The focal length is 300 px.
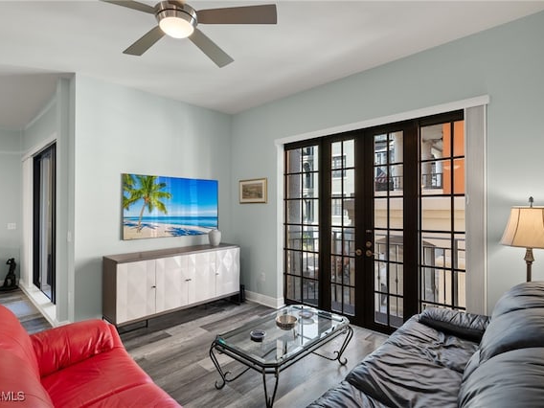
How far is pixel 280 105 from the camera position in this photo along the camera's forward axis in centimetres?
425

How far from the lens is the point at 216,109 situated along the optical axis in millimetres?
4658

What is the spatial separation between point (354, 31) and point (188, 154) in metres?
2.72

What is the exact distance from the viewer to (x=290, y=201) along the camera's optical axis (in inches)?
169

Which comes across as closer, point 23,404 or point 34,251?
point 23,404

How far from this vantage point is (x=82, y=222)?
3.31m

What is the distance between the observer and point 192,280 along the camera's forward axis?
3.79m

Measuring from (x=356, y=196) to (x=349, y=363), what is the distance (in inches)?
69.6

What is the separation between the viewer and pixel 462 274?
9.36ft

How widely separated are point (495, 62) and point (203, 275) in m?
3.78

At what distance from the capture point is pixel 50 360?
171cm

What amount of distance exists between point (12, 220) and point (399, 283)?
644cm

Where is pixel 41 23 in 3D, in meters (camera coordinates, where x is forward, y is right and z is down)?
(2.40, -1.88, -1.47)

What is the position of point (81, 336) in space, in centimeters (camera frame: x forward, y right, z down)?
(189, -122, 85)

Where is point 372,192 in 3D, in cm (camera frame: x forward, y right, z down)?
(342, 114, -13)

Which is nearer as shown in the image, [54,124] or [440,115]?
[440,115]

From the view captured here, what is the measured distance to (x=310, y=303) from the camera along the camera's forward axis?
402cm

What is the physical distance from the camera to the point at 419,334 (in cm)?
216

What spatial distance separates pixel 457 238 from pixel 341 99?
1.97m

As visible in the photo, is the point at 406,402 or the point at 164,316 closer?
the point at 406,402

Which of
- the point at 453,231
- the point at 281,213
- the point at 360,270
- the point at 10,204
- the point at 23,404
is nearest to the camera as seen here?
the point at 23,404

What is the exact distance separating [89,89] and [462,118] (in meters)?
3.93

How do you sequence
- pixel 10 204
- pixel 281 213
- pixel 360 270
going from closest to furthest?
pixel 360 270 → pixel 281 213 → pixel 10 204
